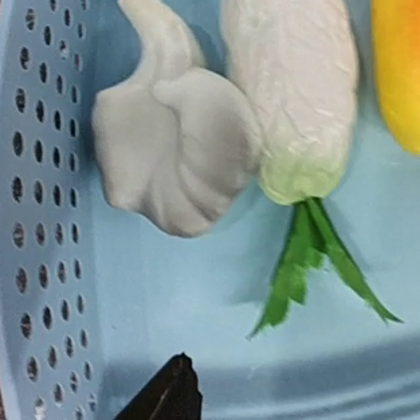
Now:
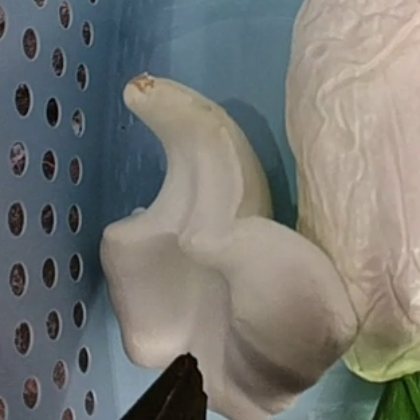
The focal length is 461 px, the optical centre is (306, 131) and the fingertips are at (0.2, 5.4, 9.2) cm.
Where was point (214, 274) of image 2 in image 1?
[170, 115]
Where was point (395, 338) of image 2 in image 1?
[290, 149]
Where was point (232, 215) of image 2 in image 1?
[182, 72]
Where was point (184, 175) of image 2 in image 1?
[152, 51]
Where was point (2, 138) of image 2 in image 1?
[40, 18]
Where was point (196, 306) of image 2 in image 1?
[157, 147]
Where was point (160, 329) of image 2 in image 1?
[132, 170]
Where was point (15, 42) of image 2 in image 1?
out of view
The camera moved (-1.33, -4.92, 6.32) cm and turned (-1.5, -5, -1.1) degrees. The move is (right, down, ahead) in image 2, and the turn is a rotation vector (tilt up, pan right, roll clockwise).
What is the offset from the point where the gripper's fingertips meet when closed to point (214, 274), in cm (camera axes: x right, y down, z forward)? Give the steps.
Same point in image 1: (170, 115)
Lens distortion: small
Corrected for the turn = (170, 115) rotated by (1.5, 5, 1.1) degrees = (213, 101)
Shift in y = 101 - 274 = -173 px
Pixels from centre = 101 - 131 = -30 px
Depth = (focal length * move down - pixels from centre * move ahead) / shift = (461 * (-4.92) - (-30) * 6.32) / (-173) = (-2268.12 - (-189.6)) / (-173) = -2078.52 / (-173) = 12.0 cm
Right of the camera: about -2.5 cm
Down from the camera: about 3.9 cm
Offset = (right, down, depth) - fingertips = (-2.5, 3.9, 12.0) - (0.2, 5.4, 9.2) = (-2.7, -1.5, 2.8) cm
Between the fingers? no
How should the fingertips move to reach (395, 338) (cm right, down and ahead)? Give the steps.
Same point in image 1: (290, 149)
Lens distortion: too large to triangulate
Depth by eye: about 10.6 cm
Right of the camera: about 2.2 cm
Down from the camera: about 5.2 cm
Offset = (right, down, depth) - fingertips = (2.2, 5.2, 10.6) - (0.2, 5.4, 9.2) = (2.0, -0.2, 1.4) cm
Between the fingers? maybe
